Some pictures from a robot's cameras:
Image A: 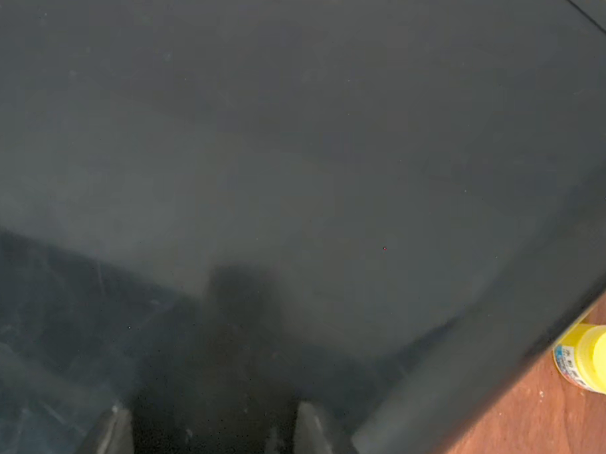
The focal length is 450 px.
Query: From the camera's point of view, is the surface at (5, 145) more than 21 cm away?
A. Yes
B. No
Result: B
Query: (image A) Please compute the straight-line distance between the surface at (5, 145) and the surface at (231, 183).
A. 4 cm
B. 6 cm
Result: B
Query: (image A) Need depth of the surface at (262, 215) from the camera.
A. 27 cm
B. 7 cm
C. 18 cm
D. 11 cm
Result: D
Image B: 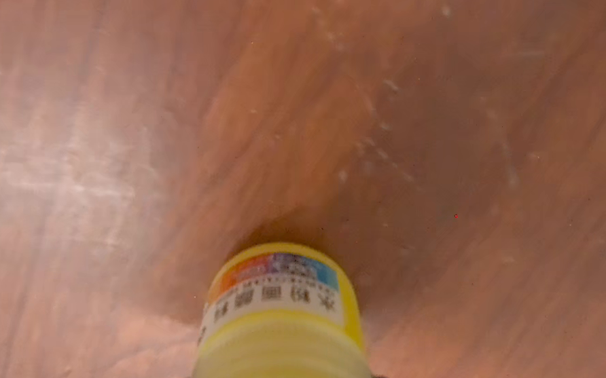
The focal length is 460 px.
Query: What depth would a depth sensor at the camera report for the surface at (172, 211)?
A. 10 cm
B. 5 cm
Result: A
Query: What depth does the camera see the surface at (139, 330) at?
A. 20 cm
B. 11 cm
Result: B
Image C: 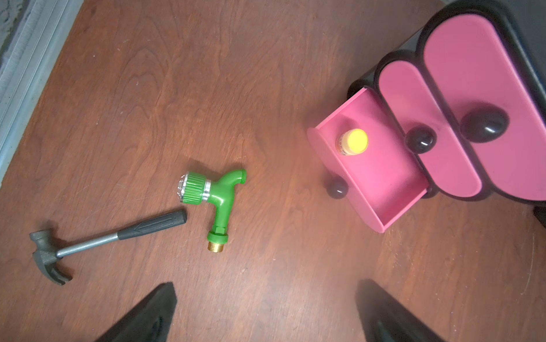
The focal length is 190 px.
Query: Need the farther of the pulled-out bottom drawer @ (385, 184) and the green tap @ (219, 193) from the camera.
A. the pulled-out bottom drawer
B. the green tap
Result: A
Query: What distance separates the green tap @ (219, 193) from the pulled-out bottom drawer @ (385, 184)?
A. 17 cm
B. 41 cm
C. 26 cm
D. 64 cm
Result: C
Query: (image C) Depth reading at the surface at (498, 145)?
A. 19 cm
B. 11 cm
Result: A
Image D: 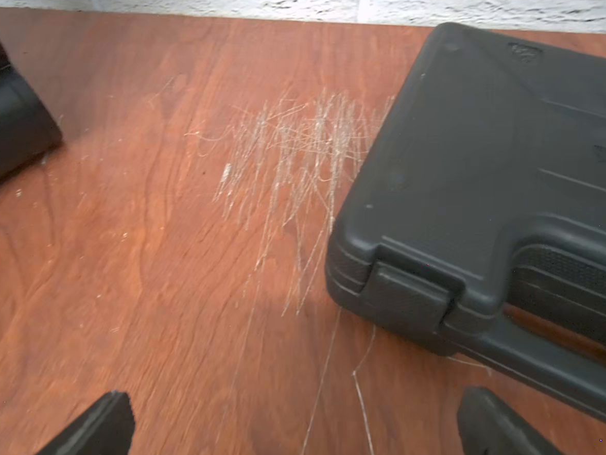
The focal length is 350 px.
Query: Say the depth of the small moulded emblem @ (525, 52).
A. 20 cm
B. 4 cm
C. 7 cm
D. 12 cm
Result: A
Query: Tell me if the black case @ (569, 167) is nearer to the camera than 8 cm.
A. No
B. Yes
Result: A
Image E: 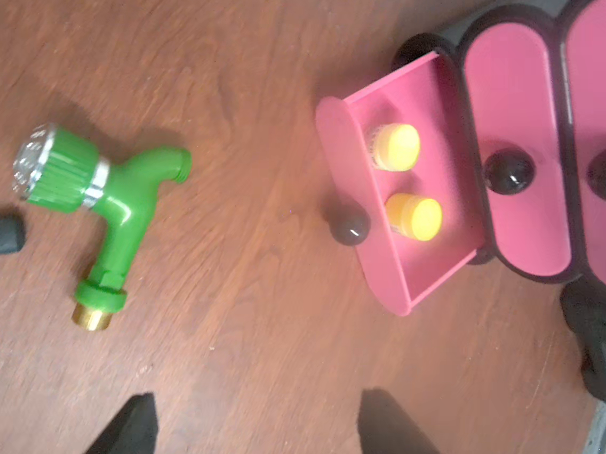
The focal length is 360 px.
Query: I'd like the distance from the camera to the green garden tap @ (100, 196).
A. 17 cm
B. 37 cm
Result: A
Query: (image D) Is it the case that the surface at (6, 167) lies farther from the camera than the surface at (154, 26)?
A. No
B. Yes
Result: A
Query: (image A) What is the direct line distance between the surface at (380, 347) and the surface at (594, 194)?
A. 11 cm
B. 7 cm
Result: B
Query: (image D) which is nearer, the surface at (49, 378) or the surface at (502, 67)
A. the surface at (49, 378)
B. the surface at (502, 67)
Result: A
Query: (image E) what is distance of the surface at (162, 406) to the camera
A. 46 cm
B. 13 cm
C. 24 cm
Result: C
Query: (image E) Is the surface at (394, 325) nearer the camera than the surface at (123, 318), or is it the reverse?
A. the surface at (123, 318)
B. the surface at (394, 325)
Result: A
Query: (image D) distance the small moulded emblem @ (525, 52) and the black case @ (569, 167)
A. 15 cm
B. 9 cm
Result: B
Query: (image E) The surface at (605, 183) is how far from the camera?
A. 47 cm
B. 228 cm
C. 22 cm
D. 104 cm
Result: C
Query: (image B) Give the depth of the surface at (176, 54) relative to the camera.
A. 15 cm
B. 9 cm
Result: B
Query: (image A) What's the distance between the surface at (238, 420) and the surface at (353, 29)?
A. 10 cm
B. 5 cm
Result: A
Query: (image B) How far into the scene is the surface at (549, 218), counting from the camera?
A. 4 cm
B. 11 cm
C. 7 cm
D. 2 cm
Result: B
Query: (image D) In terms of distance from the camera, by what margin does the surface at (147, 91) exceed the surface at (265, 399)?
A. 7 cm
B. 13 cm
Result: B
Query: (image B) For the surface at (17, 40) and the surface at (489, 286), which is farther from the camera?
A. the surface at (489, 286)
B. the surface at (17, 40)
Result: A
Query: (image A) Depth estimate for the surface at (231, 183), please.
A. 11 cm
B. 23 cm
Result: A
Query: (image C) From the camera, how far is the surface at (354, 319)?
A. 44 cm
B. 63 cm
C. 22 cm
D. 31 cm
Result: D
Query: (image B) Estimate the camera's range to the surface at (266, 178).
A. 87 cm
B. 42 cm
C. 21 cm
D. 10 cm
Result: D
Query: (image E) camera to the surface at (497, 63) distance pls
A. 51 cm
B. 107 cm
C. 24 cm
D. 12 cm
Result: C
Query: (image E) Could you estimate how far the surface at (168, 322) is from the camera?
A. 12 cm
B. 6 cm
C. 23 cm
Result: C
